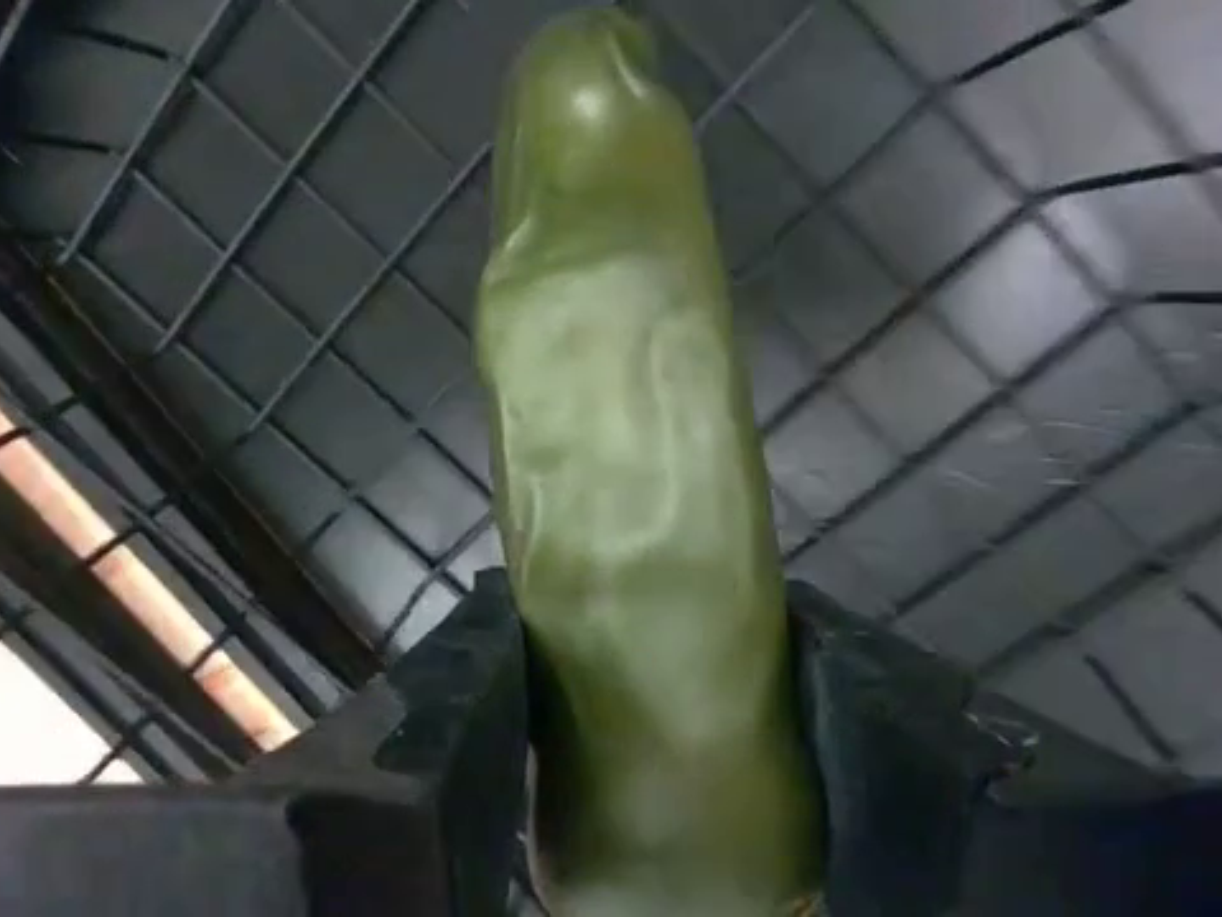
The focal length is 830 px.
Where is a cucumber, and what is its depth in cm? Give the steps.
Location: (675, 818)
Endpoints: (496, 483), (759, 453)
Size in pixels = √((759 - 496)² + (483 - 453)²) = 265 px
Real size ≈ 2.8 cm
Depth = focal length × real size / size in pixels = 830 × 2.8 / 265 = 8.8 cm
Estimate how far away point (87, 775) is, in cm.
22.7
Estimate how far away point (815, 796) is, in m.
0.085
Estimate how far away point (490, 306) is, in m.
0.091
